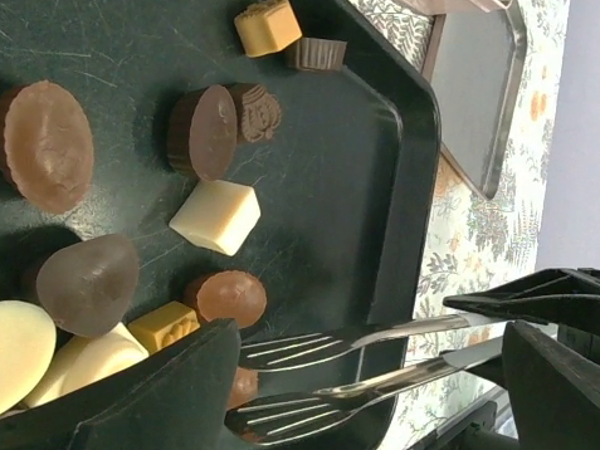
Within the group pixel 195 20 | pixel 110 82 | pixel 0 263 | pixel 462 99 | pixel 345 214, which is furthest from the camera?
pixel 462 99

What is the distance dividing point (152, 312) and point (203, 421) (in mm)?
103

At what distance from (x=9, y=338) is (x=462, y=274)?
16.15 inches

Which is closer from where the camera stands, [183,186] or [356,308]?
[183,186]

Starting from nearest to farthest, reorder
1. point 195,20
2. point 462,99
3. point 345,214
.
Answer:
point 195,20, point 345,214, point 462,99

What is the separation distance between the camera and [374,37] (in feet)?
0.929

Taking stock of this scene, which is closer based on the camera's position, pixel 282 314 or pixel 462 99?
pixel 282 314

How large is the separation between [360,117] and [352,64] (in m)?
0.033

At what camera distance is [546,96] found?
0.674 m

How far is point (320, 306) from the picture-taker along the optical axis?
313mm

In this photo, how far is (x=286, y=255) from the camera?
0.284 metres

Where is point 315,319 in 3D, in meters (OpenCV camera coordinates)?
(0.009, 0.055, 0.309)

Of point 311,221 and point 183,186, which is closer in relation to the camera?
point 183,186

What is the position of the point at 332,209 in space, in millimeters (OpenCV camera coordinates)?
(20, -9, 314)

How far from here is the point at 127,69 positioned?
0.666 feet

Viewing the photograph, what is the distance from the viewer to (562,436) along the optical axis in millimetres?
94

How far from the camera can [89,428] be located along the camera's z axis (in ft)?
0.254

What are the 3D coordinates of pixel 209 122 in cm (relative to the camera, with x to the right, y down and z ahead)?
(-3.3, -3.8, 21.3)

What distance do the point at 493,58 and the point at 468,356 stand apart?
30.0 cm

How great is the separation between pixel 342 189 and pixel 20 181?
0.187 m

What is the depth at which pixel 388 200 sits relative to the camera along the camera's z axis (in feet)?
1.189

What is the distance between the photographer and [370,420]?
0.345 metres

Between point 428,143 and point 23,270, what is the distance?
26.1 cm
